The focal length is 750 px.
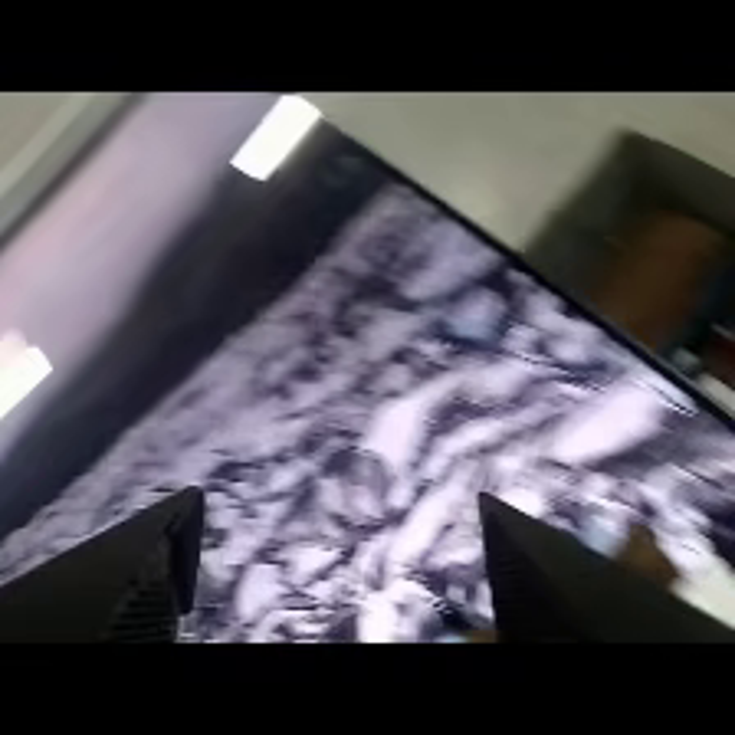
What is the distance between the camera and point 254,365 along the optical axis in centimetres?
70.8

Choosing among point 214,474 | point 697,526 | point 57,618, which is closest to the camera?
point 57,618

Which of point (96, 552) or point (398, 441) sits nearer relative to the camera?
point (96, 552)

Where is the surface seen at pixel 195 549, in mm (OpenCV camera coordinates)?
(-26, 30, 160)

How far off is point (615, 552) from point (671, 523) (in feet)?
0.14

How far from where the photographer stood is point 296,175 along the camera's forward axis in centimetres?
79.5

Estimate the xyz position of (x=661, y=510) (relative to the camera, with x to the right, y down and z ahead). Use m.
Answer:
(0.238, 0.071, 0.525)

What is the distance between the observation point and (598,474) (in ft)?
1.81

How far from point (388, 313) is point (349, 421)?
110mm

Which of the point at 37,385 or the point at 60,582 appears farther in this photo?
the point at 37,385

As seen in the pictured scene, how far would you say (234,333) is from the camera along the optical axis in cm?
73.3

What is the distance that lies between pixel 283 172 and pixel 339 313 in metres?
0.20

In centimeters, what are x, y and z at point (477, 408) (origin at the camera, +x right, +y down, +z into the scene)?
(12.7, 0.0, 60.8)

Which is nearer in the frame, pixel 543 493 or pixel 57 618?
pixel 57 618

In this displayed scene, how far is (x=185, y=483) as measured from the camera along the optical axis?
0.68m

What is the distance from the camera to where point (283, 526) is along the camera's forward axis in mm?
625

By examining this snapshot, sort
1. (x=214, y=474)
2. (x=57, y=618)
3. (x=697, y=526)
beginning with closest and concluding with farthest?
1. (x=57, y=618)
2. (x=697, y=526)
3. (x=214, y=474)

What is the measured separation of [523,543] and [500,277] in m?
0.55

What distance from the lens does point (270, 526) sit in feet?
2.07

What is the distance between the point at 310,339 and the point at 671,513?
33.6 cm

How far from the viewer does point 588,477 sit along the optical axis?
1.817ft

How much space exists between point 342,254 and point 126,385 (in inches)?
9.92

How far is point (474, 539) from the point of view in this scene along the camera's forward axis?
0.56m
